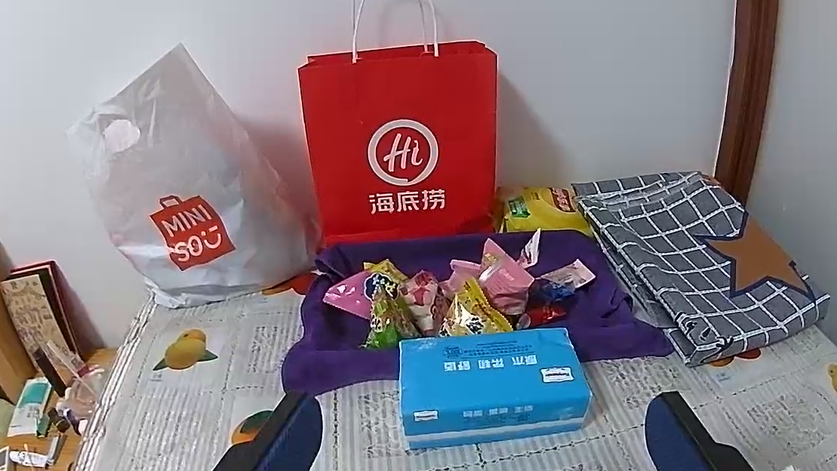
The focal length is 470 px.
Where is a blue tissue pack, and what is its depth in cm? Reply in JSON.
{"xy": [490, 386], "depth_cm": 36.3}
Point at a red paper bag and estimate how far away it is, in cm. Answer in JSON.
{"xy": [398, 123], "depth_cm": 51.3}
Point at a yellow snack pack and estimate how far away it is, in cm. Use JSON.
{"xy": [527, 208], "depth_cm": 64.7}
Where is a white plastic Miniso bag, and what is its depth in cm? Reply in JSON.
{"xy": [188, 198], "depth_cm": 44.4}
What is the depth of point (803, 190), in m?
0.620
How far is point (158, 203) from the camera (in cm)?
44.0
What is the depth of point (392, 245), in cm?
59.0
